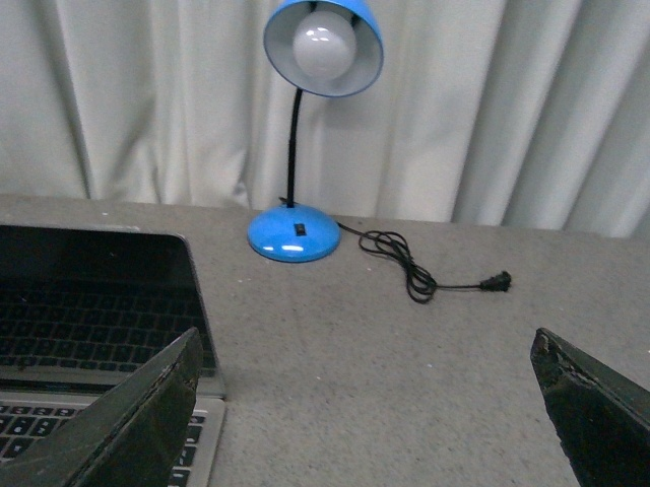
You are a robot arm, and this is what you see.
Which direction along each gripper axis, and how far, to get the fingertips on the blue lamp? Give it in inches. Answer in JSON. Use signs: + is right and up and forward.
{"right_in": -0.4, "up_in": 1.8, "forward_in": 13.1}

